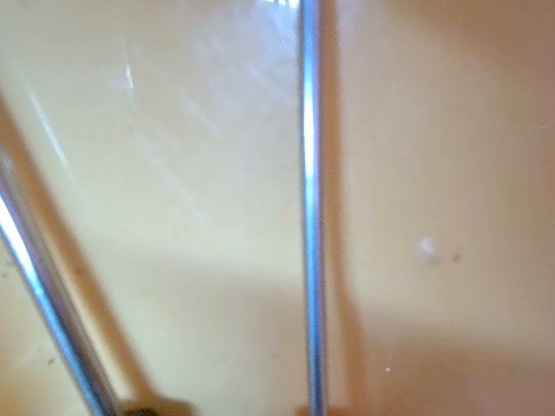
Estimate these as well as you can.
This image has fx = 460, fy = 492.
**Question:** What's the camera's distance to the screwdriver at (314, 204)? [millimeters]
**Answer:** 64 millimeters

**Question:** Checking: how far is point (292, 7) from my camera right now? [millimeters]
**Answer:** 58 millimeters

**Question:** In this picture, how far from the camera is point (340, 198)? [millimeters]
**Answer:** 64 millimeters

**Question:** From the screwdriver at (314, 204), how far is point (528, 249)? [millimeters]
**Answer:** 34 millimeters

